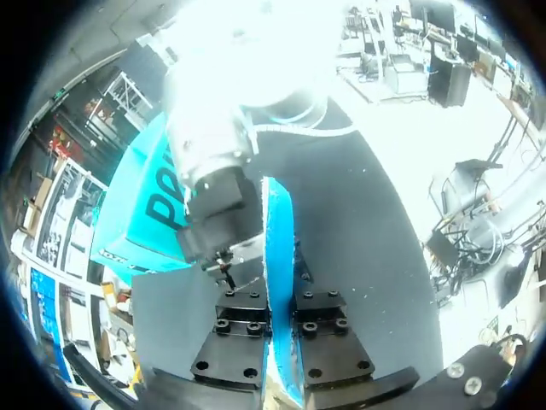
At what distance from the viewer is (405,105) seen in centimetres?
114.7

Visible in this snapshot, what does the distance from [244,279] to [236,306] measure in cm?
20.1

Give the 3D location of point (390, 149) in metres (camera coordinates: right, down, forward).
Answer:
(0.771, -0.424, 1.036)

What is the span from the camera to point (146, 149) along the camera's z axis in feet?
1.509

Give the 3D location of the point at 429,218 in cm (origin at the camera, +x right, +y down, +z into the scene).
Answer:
(79.6, 4.0, 71.3)

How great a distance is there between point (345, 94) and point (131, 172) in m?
1.809

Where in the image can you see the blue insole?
(279,248)

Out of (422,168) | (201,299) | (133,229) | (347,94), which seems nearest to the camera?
(133,229)

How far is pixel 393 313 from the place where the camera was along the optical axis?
0.169 meters

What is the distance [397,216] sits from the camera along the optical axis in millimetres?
219

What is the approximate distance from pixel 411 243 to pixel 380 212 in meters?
0.066

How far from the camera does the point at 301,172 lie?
30.9cm

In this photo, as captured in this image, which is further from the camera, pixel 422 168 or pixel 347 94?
pixel 347 94

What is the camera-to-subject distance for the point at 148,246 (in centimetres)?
21.2

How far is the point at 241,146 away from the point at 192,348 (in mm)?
349

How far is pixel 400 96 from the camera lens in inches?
44.71

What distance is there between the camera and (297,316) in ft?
0.235

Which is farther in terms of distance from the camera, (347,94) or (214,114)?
(347,94)
